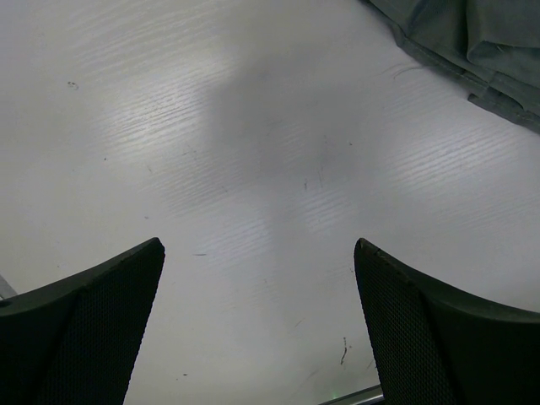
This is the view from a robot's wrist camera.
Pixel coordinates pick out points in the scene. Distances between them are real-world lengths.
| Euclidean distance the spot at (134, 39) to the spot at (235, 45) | 7 centimetres |
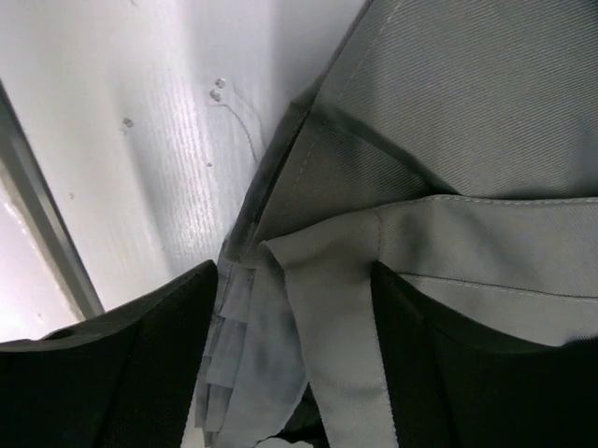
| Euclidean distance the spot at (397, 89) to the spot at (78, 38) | 11 centimetres |
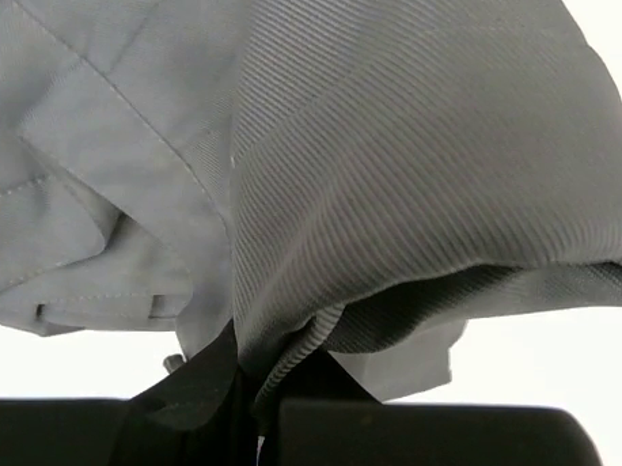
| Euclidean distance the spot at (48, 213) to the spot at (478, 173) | 18 centimetres |
